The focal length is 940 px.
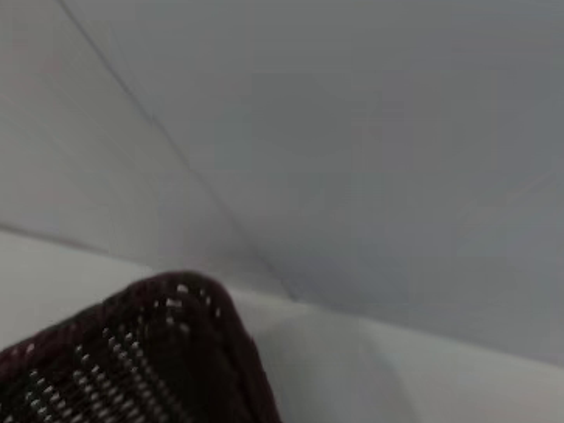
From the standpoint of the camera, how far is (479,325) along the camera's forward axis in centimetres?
43.9

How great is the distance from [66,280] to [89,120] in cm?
21.3

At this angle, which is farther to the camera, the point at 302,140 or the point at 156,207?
the point at 156,207

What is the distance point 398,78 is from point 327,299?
218 millimetres

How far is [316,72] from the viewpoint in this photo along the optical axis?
32.5 cm

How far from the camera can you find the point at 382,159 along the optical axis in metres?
0.354

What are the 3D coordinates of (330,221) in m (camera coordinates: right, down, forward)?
(0.022, 0.005, 0.422)

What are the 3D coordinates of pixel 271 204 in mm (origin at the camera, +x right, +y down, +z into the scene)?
(-5, -3, 436)

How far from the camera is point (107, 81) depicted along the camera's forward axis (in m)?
0.409

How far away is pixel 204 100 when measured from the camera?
0.381 metres

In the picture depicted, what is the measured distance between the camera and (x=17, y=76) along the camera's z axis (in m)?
0.452

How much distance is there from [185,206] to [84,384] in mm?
101

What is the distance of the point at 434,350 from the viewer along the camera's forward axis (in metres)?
0.470

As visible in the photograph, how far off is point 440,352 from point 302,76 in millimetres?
191

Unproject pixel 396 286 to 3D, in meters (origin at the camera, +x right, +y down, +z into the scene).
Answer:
(0.054, 0.035, 0.446)

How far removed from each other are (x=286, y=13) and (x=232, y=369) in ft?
0.525

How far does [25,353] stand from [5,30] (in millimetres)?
149

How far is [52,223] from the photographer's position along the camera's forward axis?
0.629 meters

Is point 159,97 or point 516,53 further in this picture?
point 159,97

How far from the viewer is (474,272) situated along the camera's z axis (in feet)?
1.300
